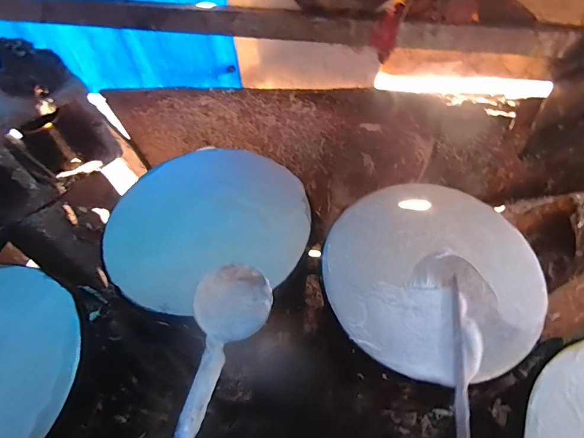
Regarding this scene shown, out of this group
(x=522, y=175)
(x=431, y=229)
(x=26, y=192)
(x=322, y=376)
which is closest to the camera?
(x=431, y=229)

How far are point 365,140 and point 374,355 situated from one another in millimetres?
577

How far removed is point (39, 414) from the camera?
537 mm

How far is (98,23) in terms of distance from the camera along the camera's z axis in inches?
31.75

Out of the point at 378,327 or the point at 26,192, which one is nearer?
the point at 378,327

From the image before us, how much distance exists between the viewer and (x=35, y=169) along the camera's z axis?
2.706 ft

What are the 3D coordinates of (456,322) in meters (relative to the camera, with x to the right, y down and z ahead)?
(0.256, 0.162, 0.561)

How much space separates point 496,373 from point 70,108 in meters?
0.903

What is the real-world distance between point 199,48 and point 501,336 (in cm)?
82.3

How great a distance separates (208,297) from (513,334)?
18.27 inches

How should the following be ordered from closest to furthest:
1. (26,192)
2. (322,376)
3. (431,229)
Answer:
(431,229) → (26,192) → (322,376)

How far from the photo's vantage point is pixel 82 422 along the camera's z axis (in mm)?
585

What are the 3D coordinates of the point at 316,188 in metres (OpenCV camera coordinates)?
(0.080, -0.093, 1.147)

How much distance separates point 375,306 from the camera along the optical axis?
60.2cm

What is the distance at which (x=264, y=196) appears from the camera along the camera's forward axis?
2.435 feet

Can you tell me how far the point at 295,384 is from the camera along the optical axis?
130.5 cm

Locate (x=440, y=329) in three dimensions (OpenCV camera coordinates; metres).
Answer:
(0.233, 0.173, 0.566)

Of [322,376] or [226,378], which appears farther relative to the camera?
[322,376]

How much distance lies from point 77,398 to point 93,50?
2.399 ft

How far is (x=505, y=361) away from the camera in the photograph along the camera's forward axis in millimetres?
542

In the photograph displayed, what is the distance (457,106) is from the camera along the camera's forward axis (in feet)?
2.680

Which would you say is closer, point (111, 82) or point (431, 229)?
point (431, 229)

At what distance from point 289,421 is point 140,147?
100.3 cm
